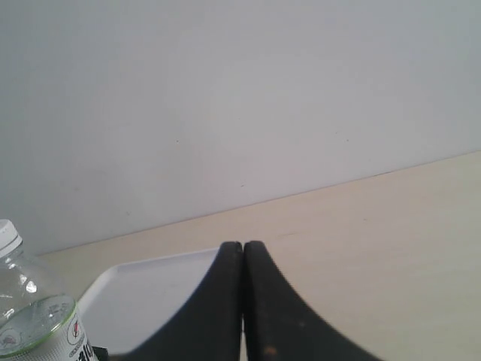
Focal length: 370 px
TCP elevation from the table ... 238 millimeters.
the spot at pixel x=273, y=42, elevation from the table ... 270 millimeters.
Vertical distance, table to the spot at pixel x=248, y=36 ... 289 millimeters.
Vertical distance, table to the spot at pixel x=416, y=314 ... 0 millimeters.
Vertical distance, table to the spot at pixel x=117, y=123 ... 220 millimeters.
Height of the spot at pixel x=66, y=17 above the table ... 399 millimeters.
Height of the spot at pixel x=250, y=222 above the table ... 0 millimeters.
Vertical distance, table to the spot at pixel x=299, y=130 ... 117 millimeters.
